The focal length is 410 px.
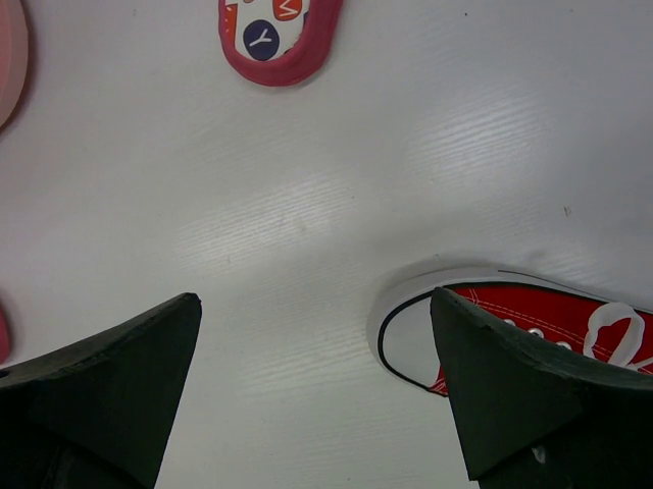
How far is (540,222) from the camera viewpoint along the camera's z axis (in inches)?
10.84

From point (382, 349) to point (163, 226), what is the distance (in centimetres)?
21.1

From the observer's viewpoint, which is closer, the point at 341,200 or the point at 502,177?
the point at 502,177

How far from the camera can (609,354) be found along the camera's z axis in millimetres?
222

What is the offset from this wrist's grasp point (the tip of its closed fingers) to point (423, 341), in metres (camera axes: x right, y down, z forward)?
(0.067, 0.042, 0.112)

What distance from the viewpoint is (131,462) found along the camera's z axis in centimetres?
9.7

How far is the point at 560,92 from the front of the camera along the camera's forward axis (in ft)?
0.859

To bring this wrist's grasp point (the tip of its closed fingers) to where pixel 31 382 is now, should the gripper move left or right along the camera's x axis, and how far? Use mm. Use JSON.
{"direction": "left", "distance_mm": 46}

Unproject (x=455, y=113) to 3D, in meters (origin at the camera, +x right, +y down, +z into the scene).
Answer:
(0.088, -0.093, 0.279)

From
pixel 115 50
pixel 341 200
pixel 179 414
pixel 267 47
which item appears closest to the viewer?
pixel 267 47

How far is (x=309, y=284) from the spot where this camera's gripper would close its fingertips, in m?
0.172

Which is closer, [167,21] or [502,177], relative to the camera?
[502,177]

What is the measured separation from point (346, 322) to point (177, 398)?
0.658 feet

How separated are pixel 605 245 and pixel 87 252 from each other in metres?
0.419

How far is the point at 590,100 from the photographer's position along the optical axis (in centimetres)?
25.9

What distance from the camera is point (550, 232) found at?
27.5cm

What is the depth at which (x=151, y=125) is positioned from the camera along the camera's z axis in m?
0.334

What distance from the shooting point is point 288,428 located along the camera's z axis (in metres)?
0.343

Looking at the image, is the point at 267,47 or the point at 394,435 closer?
the point at 267,47

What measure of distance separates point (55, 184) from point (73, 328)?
136 mm

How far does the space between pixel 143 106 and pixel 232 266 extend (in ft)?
0.501

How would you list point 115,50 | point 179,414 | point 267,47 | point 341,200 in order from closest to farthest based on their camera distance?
1. point 267,47
2. point 341,200
3. point 115,50
4. point 179,414

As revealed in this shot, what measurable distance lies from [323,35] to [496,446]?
0.266 metres

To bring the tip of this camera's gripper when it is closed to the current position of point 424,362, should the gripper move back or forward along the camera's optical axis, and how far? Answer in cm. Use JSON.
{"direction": "forward", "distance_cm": 11.3}

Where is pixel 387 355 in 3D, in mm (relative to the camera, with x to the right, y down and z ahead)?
(39, 72, 268)

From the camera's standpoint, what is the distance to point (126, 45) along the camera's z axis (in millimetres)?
330

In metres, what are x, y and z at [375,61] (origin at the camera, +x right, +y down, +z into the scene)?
(0.034, -0.133, 0.286)
